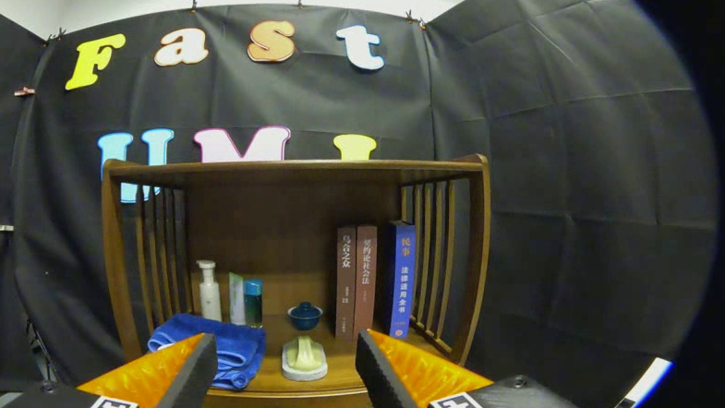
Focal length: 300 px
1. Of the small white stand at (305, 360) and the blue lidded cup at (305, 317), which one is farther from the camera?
blue lidded cup
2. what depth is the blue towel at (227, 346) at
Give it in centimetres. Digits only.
39.4
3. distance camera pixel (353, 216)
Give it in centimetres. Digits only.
72.9
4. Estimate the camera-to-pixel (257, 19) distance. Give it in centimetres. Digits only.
105.2
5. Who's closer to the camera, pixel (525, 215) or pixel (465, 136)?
pixel (525, 215)
